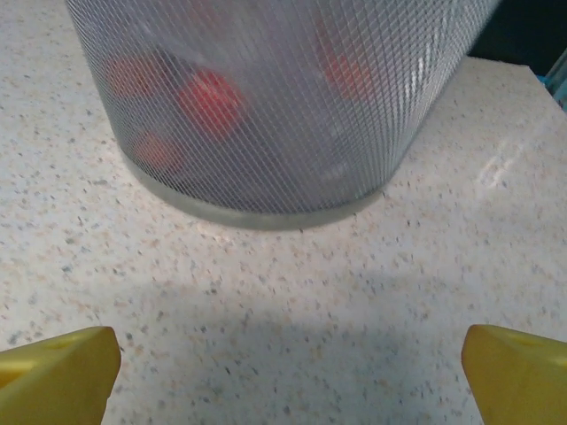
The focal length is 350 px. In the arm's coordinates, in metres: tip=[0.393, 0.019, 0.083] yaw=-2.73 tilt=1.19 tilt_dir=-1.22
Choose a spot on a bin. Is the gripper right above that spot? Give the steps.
Bin: at (267, 133)
Going straight down, the gripper lands at: (264, 409)
Offset right in the image: about -0.009 m
Offset up in the image: about 0.086 m
Image right, in the arm's axes = (cos(yaw), sin(yaw)) = (cos(-2.73), sin(-2.73)) = (-0.916, -0.400)
Image up, in the arm's axes = (-sin(yaw), cos(yaw)) = (0.400, -0.916)
Move = offset right * image right + offset up * image up = -0.009 * (-0.916, -0.400) + 0.086 * (0.400, -0.916) = (0.043, -0.075) m
Target = tip + move = (0.393, 0.019) + (0.043, -0.075) = (0.436, -0.056) m
Length of the move = sqrt(0.043^2 + (-0.075)^2) = 0.086 m
Lined up (within 0.02 m)? 0.086 >= 0.02, so no
